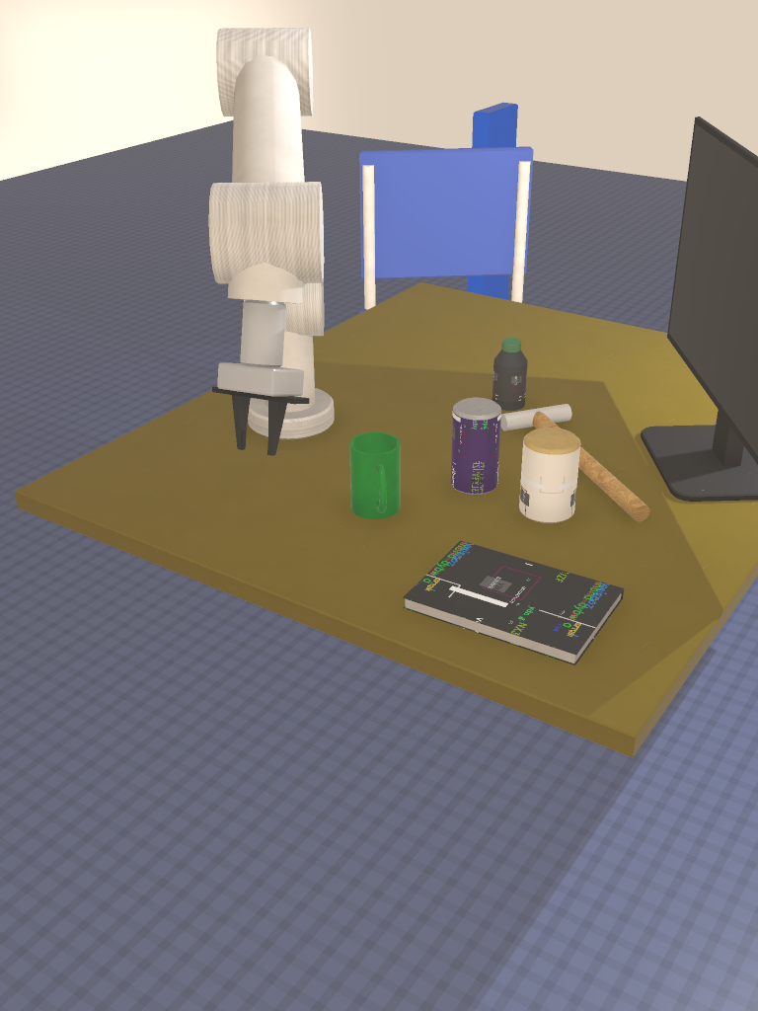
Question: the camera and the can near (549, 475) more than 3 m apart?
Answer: no

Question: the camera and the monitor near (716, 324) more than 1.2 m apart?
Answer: yes

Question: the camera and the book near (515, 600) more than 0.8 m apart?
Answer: yes

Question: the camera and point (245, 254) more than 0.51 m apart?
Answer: yes

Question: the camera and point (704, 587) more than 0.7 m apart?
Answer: yes

